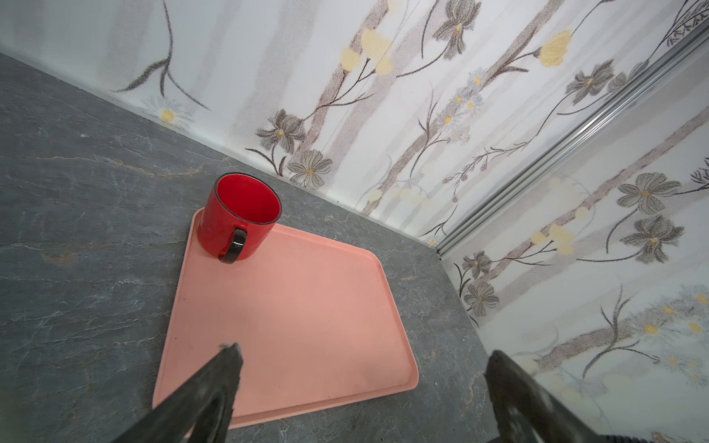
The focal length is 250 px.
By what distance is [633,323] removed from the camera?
553 millimetres

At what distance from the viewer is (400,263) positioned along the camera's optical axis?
0.670 m

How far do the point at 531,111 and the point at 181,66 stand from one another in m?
0.809

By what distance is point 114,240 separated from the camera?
279 millimetres

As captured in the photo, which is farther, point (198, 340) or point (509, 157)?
point (509, 157)

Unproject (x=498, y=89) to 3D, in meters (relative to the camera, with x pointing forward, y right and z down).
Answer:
(0.607, 0.332, -0.297)

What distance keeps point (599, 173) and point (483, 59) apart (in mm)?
455

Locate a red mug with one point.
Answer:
(242,214)

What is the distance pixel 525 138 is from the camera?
728mm

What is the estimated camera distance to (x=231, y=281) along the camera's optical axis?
0.332 m

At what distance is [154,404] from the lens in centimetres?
21.4

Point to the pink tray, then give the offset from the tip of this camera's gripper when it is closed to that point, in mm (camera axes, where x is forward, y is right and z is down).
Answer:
(299, 314), offset (275, -94, 82)

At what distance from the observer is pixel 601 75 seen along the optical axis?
641 millimetres

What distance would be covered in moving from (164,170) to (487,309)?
0.880 meters

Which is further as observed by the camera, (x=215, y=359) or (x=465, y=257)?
(x=465, y=257)

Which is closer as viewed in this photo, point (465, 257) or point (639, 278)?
point (639, 278)

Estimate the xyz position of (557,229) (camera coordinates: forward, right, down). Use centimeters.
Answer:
(71.3, 55.9, 2.7)

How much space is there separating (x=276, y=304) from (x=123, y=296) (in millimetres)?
163

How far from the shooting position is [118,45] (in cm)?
38.6
